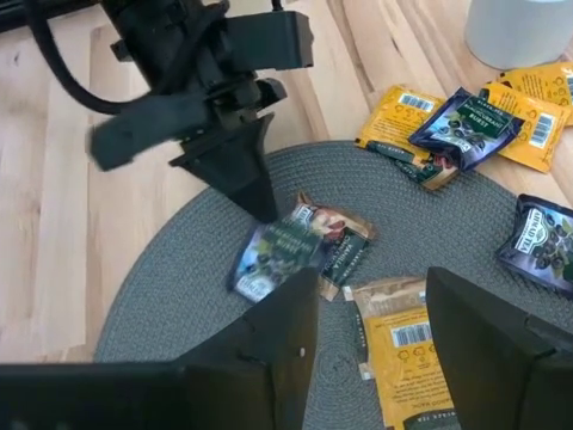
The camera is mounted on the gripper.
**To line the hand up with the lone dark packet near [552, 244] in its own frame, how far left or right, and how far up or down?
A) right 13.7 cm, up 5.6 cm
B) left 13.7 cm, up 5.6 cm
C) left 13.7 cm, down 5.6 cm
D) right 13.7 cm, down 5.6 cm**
D

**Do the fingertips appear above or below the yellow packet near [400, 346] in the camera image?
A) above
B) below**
A

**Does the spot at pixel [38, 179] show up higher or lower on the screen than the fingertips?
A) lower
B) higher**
B

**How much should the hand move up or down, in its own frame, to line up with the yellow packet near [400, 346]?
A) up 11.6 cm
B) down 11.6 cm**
B

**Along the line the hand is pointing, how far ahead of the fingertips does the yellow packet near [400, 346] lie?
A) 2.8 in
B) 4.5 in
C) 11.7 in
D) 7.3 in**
B

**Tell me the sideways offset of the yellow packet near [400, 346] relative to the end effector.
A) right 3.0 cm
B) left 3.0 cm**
A

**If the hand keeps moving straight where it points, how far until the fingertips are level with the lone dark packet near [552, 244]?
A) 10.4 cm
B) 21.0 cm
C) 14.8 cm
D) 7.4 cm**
C

